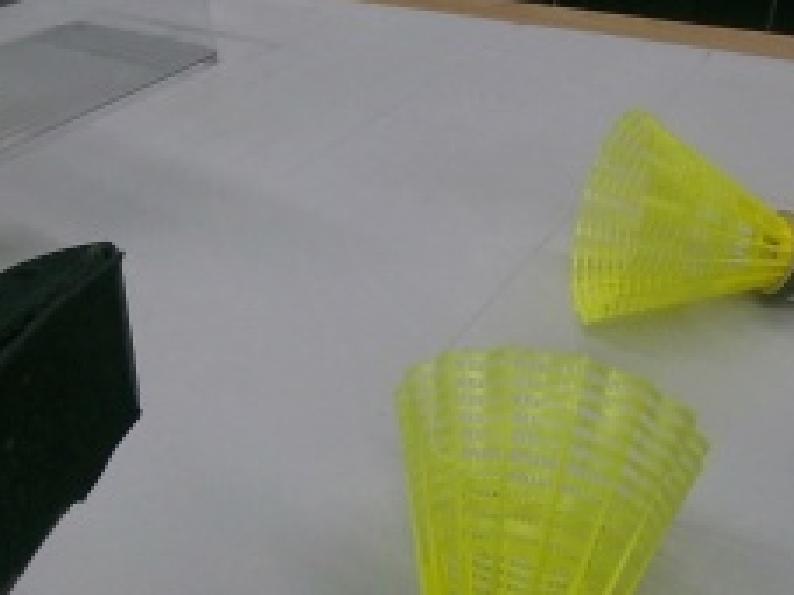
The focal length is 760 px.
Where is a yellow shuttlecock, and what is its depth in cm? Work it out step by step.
Pixel: (557, 449)
Opposite edges: (414, 507), (676, 507)
Size in the image = 676 − 414 = 262 px
Real size ≈ 4.8 cm
Depth = focal length × real size / size in the image = 760 × 4.8 / 262 = 13.9 cm
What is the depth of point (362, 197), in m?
0.305
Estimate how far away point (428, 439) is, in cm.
14.3
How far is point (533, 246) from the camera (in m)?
0.271
